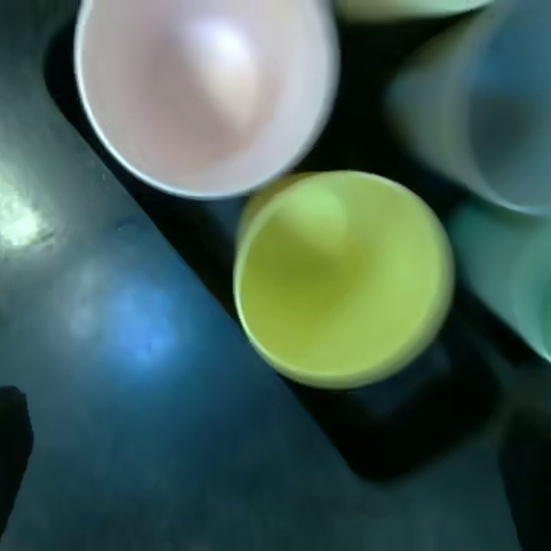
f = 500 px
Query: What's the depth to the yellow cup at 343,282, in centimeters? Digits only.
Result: 18.8
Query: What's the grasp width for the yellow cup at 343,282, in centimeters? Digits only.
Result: 7.4
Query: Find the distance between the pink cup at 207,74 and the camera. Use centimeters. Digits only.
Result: 22.6
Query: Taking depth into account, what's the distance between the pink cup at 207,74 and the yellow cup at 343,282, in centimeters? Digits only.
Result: 11.5
